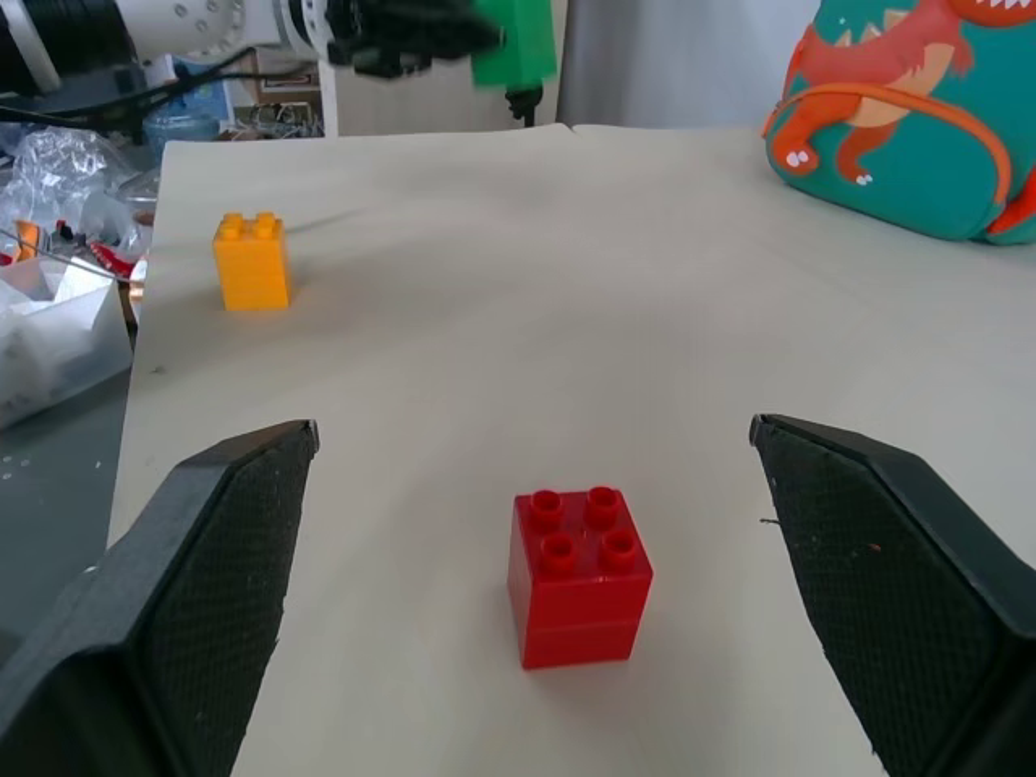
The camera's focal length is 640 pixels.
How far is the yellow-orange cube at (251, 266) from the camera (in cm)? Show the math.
Actual size ≈ 4.6 cm
Endpoints: (246, 220), (257, 308)
Apparent size = √((257 − 246)² + (308 − 220)²) = 89 px
Distance from the camera = focal length × actual size / apparent size = 640 × 4.6 / 89 = 33.1 cm
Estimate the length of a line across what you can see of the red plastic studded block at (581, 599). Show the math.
Actual size ≈ 4.6 cm
Endpoints: (571, 494), (588, 660)
Apparent size = √((588 − 571)² + (660 − 494)²) = 167 px
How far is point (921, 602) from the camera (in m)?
0.064
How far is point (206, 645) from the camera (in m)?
0.064
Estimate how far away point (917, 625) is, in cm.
6.5
